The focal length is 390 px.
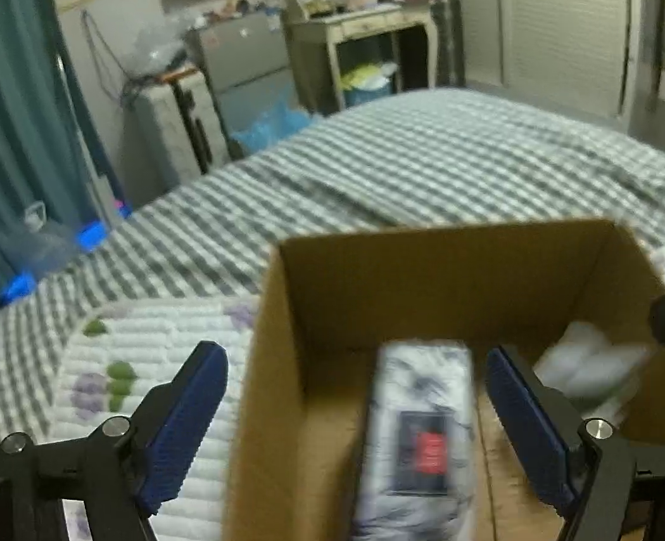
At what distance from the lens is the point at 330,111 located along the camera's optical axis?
191.8cm

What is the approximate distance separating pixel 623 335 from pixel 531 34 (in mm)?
2304

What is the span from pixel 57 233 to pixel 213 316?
131.5cm

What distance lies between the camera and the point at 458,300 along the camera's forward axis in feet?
0.777

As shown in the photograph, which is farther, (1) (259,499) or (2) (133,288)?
(2) (133,288)

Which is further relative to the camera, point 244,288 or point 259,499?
point 244,288

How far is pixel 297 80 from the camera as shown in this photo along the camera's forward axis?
190.9cm

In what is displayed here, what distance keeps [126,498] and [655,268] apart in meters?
0.247

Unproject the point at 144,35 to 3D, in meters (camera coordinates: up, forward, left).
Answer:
(1.024, 1.371, 0.859)

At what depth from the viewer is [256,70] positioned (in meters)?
1.524

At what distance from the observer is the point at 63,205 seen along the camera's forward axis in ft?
5.268

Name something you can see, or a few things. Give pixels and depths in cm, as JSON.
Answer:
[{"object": "grey checked bedspread", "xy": [420, 161], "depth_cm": 44.3}, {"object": "black-and-white tissue pack", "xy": [413, 465], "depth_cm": 13.8}, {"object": "open cardboard box", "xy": [439, 262], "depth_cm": 21.8}]

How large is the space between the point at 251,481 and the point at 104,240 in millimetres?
377

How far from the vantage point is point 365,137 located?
50.3cm

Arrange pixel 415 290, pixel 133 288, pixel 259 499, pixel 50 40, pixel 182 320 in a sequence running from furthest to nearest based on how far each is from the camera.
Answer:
pixel 50 40 → pixel 133 288 → pixel 182 320 → pixel 415 290 → pixel 259 499

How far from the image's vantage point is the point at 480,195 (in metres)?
0.383

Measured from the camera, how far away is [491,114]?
1.656 feet

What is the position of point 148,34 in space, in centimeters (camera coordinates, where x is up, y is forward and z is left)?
(101.9, 136.0, 83.3)
